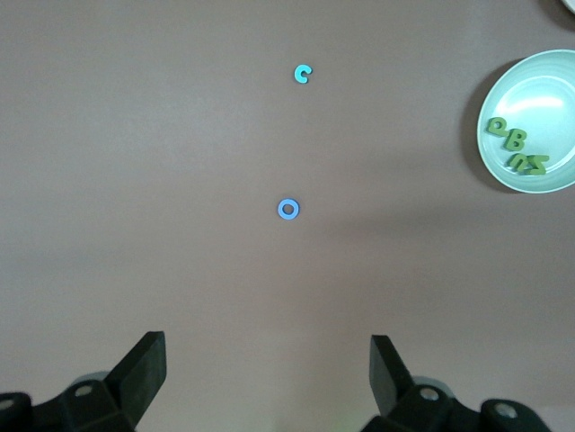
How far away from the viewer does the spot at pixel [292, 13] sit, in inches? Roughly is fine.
19in
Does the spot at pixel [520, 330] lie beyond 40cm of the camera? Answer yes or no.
yes
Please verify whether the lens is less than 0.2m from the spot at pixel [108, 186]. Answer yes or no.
no
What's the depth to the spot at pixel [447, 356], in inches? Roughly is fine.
24in
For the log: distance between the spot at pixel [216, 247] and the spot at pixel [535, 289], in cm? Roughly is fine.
54cm
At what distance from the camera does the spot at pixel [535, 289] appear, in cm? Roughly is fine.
58cm
